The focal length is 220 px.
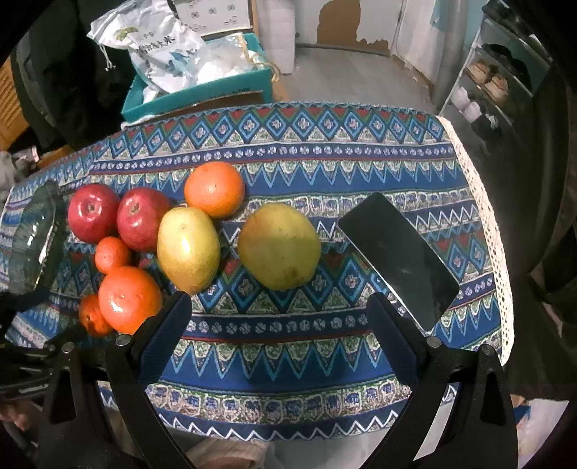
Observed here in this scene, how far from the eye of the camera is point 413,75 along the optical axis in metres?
1.01

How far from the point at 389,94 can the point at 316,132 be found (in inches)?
40.04

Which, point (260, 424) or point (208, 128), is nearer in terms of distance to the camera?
point (260, 424)

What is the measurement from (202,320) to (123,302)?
0.08 m

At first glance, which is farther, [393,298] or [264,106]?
[264,106]

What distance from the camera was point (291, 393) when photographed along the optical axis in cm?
15.5

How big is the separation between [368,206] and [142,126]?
349 millimetres

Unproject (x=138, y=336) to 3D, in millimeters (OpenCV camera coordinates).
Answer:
(-54, 39, 66)

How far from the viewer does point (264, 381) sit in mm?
162

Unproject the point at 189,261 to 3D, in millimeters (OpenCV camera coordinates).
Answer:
(-71, 22, 168)

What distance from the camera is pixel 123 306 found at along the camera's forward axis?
0.492 feet

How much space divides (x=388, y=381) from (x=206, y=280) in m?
0.20

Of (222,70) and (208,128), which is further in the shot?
(222,70)

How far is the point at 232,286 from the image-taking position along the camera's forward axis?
214 mm

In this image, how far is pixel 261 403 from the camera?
0.15 metres

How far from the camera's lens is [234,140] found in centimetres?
27.1

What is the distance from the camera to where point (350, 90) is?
0.89 metres

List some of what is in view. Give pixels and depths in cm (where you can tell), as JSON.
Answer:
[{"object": "teal box", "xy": [216, 92], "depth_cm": 38.7}, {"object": "floor", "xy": [343, 79], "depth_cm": 93.6}, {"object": "white rack", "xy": [497, 83]}, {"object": "table", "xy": [288, 360], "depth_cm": 17.4}, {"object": "rice bag", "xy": [158, 47]}, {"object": "phone", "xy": [398, 258], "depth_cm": 20.9}]
